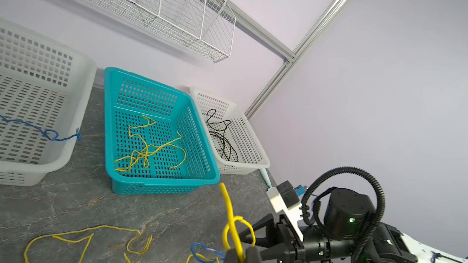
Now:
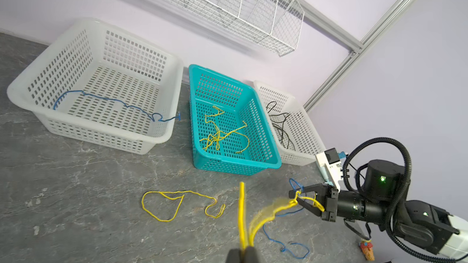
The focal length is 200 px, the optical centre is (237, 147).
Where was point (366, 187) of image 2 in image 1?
moved
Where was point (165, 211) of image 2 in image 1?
[65, 260]
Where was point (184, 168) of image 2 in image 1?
[99, 195]
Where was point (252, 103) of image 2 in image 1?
[188, 111]
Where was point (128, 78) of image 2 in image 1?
[14, 82]
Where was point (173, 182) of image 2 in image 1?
[80, 217]
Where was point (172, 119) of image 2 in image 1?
[72, 138]
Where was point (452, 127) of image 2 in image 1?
[368, 131]
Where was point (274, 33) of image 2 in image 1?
[209, 37]
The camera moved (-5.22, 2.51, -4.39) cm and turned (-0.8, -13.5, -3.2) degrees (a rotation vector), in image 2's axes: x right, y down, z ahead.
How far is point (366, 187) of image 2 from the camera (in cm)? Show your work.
In image 1: it moved, so can't triangulate
Depth ≈ 41.6 cm
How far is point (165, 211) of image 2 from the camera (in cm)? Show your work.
In image 1: (65, 260)
Lens distortion: small, but non-square pixels can throw off triangulation
Depth ≈ 44.0 cm
